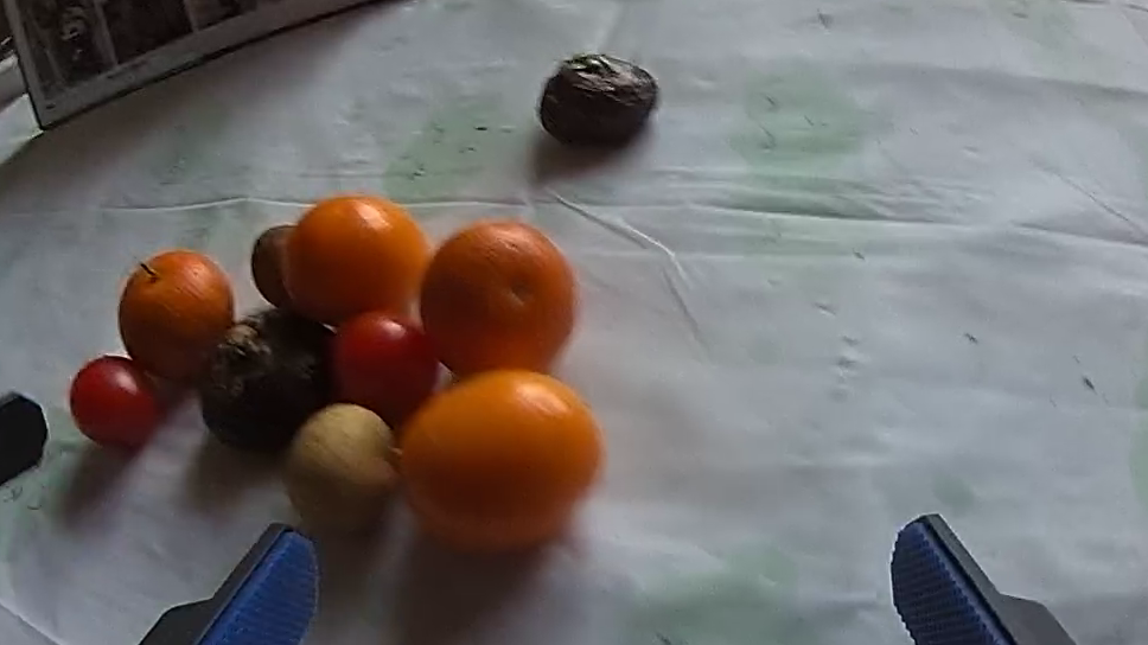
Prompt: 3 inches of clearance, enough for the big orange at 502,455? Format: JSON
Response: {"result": true}

